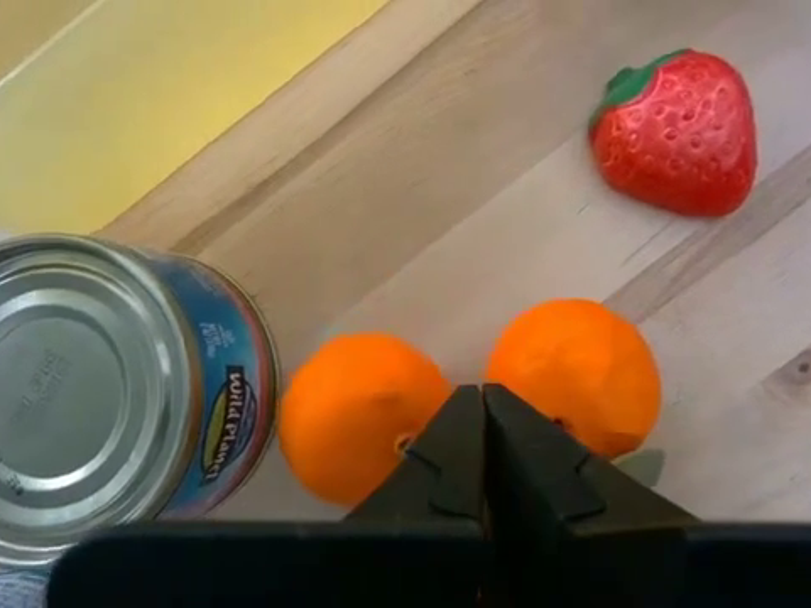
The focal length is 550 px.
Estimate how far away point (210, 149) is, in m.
0.17
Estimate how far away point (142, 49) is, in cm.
17.8
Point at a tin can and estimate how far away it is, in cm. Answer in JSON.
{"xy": [73, 392], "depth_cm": 12.6}
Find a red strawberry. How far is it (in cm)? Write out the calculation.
Pixel: (676, 130)
Edges: (673, 53), (673, 211)
Apparent span = 211 - 53 = 158 px
True span: about 4.2 cm
Distance = focal length * true span / apparent span = 550 * 4.2 / 158 = 14.6 cm
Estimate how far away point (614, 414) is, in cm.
12.1
